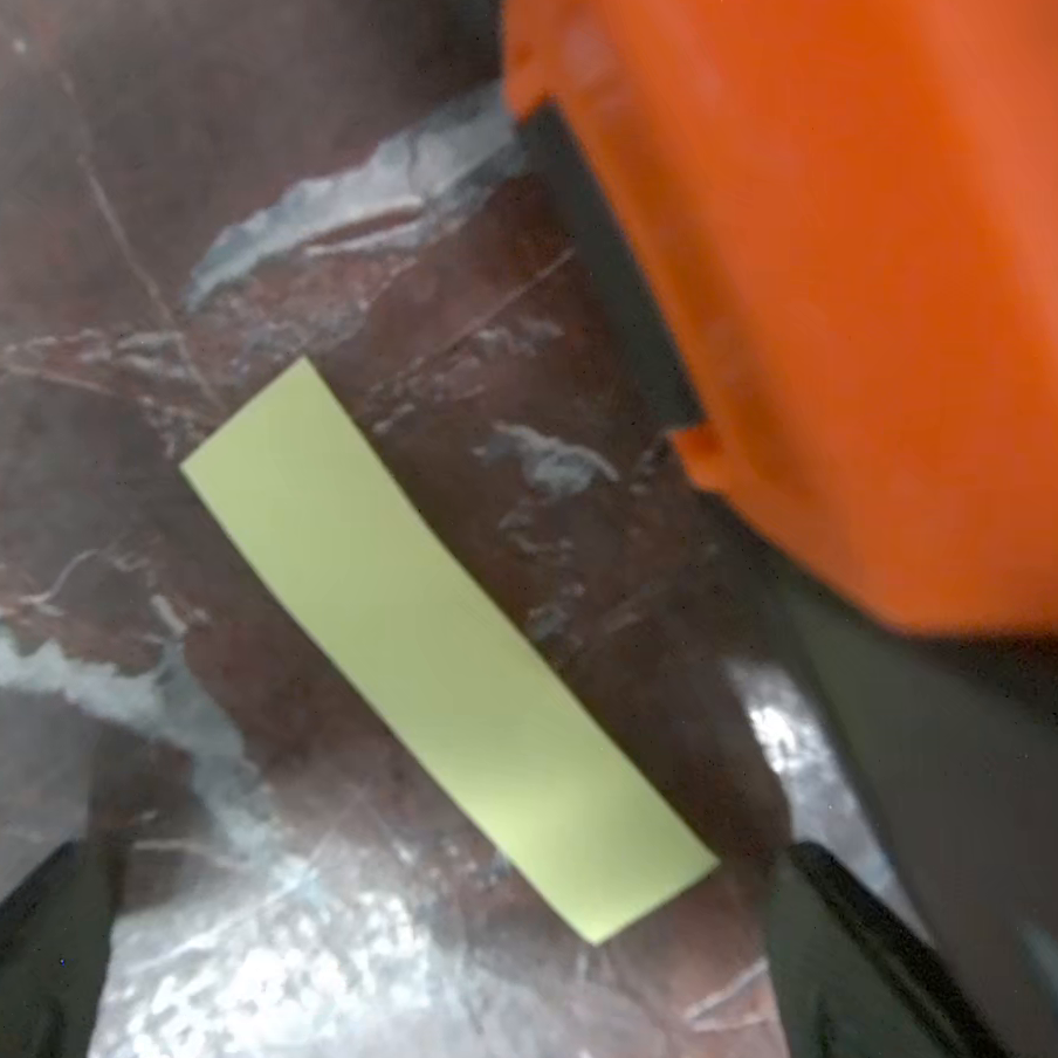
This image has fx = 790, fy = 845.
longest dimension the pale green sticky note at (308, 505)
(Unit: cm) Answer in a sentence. It comes to about 7.6 cm.
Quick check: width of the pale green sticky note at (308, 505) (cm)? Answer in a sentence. My estimate is 1.9 cm.
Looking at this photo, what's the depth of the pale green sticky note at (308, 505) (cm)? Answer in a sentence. That's 9.3 cm.
